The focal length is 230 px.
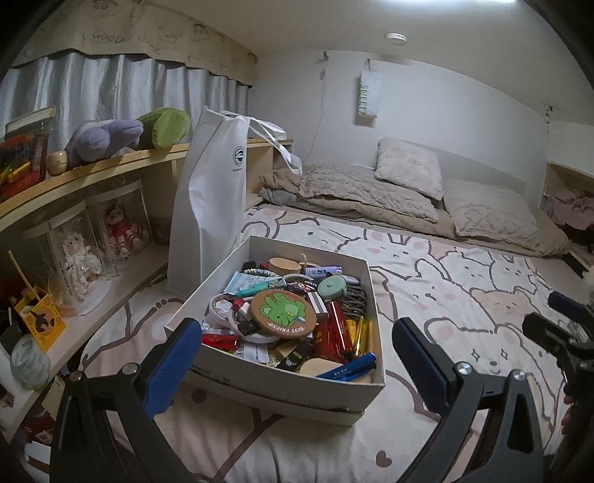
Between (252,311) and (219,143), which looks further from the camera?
(219,143)

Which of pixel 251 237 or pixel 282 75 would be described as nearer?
pixel 251 237

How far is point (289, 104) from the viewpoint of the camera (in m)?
1.227

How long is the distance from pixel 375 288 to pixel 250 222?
501 mm

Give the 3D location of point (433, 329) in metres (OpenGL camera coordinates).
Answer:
(0.310, -0.167, -0.420)

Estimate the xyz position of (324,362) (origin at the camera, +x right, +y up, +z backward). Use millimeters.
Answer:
(37, -132, -256)

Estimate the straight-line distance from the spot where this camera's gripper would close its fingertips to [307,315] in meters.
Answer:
0.202

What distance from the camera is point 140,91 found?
0.506m

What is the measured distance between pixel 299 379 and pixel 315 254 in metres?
0.307

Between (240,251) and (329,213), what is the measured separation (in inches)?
25.91

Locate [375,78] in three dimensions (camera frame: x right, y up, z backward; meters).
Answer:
(0.452, 0.981, -0.933)

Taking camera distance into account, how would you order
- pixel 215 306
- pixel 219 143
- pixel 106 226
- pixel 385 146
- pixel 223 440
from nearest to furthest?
pixel 223 440, pixel 215 306, pixel 219 143, pixel 106 226, pixel 385 146

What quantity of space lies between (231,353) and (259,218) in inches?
26.25

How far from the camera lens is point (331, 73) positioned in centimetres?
105.5

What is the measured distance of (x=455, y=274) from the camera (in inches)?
24.41

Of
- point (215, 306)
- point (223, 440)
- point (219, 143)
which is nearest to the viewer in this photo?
point (223, 440)

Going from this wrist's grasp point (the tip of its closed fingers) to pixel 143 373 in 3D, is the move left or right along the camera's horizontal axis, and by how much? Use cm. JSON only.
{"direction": "left", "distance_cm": 5.4}

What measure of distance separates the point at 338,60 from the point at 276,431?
1636 millimetres

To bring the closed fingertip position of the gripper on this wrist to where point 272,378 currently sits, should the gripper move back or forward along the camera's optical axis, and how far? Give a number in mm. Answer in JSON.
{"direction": "forward", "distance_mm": 88}

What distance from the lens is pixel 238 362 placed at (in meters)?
0.217

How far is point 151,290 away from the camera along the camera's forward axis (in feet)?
1.411

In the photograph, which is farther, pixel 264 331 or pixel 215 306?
pixel 215 306

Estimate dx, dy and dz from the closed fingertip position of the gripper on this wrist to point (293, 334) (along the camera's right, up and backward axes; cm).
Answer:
(-0.1, -6.8, -15.1)

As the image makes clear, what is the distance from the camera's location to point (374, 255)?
2.361ft

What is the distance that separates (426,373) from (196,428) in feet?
0.983

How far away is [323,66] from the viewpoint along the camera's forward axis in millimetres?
1041

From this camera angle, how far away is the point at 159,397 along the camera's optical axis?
6.1 centimetres
